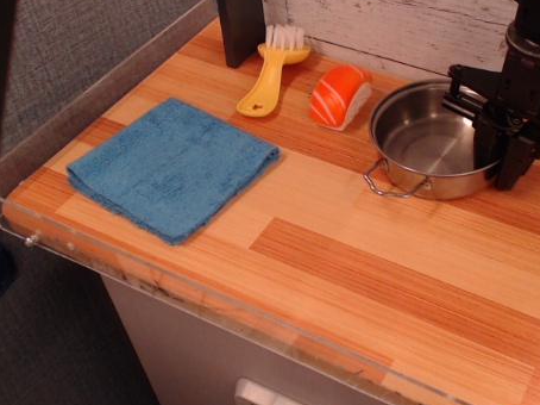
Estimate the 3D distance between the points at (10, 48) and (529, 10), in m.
0.30
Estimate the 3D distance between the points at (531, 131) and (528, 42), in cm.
6.5
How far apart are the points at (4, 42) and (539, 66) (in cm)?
31.2
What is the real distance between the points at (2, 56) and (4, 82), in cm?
0.6
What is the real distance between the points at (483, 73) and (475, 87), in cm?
1.6
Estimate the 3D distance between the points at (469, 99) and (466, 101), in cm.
0.3
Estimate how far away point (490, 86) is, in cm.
44.4
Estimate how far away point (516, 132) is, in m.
0.45
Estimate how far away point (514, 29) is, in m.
0.40
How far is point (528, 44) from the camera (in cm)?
39.8
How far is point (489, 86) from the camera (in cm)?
44.4
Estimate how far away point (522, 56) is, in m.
0.40
